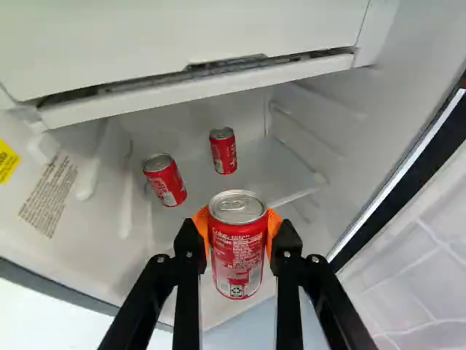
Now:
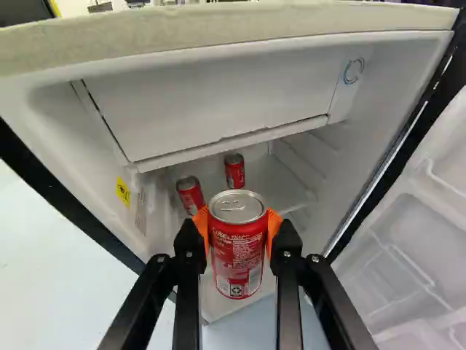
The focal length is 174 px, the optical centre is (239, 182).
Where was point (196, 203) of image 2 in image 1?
[171, 189]
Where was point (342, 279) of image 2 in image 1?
[364, 285]
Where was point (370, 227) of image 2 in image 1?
[420, 215]
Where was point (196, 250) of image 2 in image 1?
on the gripper
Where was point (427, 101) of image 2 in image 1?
out of view
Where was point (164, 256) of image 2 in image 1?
on the gripper
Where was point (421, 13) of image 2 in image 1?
out of view
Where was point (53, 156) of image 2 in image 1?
out of view
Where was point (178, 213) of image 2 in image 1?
[151, 206]
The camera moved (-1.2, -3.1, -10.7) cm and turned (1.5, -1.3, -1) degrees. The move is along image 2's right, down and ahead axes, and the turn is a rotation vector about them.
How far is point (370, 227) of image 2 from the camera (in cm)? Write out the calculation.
Same point in image 1: (420, 215)
Lens distortion: small
With the camera's turn undone = (420, 215) rotated by (-1.5, 1.3, 1) degrees = (429, 224)
Shift in x = 429 − 370 = 59 px
Pixels from centre = 429 − 239 = 190 px
Depth = (focal length × move right − pixels from centre × move ahead) ÷ shift = (174 × (-1.2) − 190 × (-10.7)) ÷ 59 = (-208.8 − (-2033)) ÷ 59 = 1824.2 ÷ 59 = 30.9 cm
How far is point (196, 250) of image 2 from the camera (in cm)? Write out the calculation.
Same point in image 1: it moves with the camera, so can't triangulate
Estimated depth ≈ 12.6 cm
